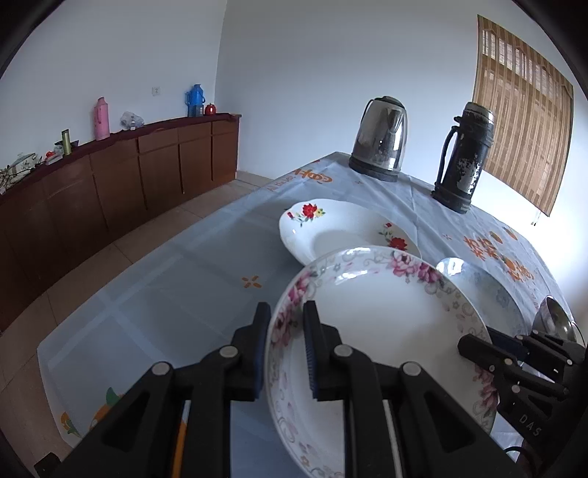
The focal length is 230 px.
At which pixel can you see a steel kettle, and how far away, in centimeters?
(380, 138), 52.7 centimeters

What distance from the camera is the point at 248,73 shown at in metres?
1.770

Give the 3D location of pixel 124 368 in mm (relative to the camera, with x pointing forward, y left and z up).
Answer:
(122, 126, -91)

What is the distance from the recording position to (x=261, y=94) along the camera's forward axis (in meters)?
1.858

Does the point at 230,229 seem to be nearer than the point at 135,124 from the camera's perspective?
Yes

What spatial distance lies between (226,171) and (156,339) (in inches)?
96.18

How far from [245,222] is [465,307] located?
0.902 ft

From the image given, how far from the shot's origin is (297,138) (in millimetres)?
1959

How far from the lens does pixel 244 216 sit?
313mm

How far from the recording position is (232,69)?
1803 millimetres

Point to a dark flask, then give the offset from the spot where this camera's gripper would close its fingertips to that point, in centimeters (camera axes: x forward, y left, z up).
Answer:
(463, 158), offset (30.4, -48.2, 28.9)

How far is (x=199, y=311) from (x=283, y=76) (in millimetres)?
2255

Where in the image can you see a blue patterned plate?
[489,294]

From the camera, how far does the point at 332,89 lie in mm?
1546

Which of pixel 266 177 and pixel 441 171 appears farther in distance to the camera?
pixel 266 177

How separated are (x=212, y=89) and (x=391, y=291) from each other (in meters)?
2.819

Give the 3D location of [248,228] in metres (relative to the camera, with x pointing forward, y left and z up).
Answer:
(0.288, 0.050, 0.029)

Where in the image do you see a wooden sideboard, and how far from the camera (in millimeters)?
(110, 177), 1186 millimeters

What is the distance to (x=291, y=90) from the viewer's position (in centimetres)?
171.0

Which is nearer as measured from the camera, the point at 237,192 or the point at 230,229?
the point at 230,229

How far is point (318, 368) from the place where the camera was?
7.3 cm
